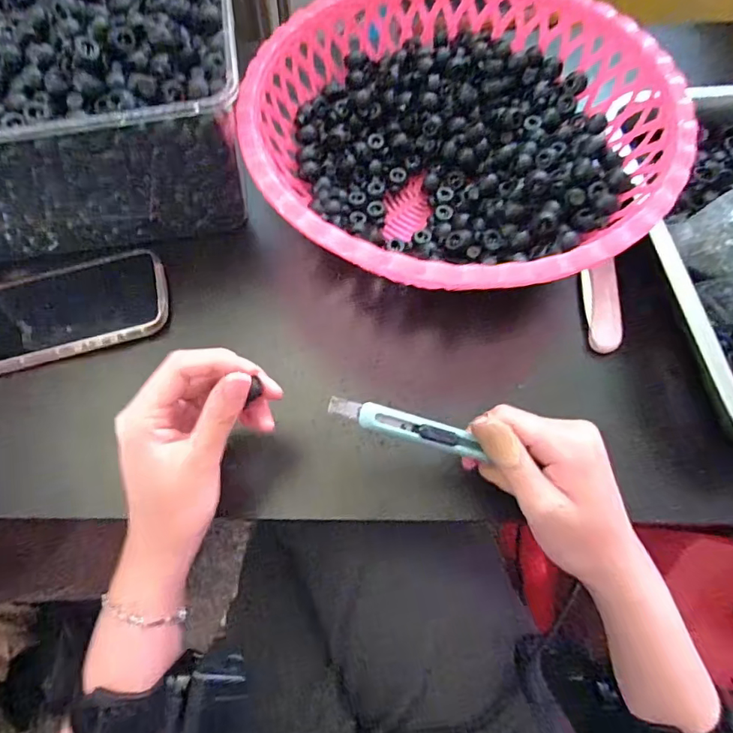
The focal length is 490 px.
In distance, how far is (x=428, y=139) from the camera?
0.41 metres

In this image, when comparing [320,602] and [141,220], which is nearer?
[141,220]

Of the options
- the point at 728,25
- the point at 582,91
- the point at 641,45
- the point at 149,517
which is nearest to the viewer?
the point at 149,517

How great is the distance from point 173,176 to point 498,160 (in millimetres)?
257

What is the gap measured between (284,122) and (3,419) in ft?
1.11

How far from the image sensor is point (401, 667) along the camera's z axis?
394 mm

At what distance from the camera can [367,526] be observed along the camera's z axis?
0.42m

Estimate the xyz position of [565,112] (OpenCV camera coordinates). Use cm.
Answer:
(16.0, -20.8, 39.9)

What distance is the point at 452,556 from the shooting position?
39.7 centimetres

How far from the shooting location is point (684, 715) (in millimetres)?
290

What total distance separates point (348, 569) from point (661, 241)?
0.34 meters

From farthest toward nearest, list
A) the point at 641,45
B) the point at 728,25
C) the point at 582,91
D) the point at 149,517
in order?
1. the point at 728,25
2. the point at 582,91
3. the point at 641,45
4. the point at 149,517

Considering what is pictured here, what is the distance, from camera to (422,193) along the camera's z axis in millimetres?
416

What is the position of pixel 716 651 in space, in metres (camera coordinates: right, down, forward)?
(0.363, 0.295, 0.573)

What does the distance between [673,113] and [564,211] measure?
0.301 ft

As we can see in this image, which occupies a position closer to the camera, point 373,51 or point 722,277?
point 722,277

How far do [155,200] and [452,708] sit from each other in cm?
43.2

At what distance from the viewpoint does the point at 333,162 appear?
1.332 ft

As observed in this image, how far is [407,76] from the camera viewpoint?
1.346 feet

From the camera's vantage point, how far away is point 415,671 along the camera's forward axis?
15.36 inches

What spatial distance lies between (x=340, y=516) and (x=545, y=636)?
0.17m

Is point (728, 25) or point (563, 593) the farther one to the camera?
point (728, 25)

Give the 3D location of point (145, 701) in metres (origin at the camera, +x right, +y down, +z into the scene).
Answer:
(-0.124, 0.184, 0.280)
